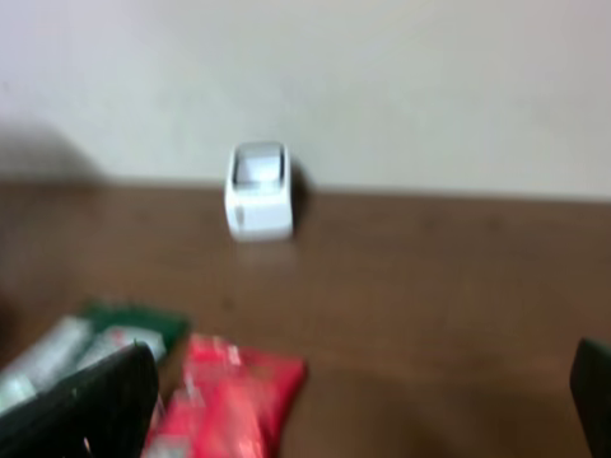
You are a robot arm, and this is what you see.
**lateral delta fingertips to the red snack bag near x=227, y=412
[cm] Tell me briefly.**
10.3 centimetres left, more or less.

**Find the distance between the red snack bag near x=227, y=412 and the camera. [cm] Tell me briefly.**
Roughly 32.2 centimetres from the viewpoint.

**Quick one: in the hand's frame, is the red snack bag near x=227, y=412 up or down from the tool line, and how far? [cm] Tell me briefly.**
You'd move 19.5 centimetres down.

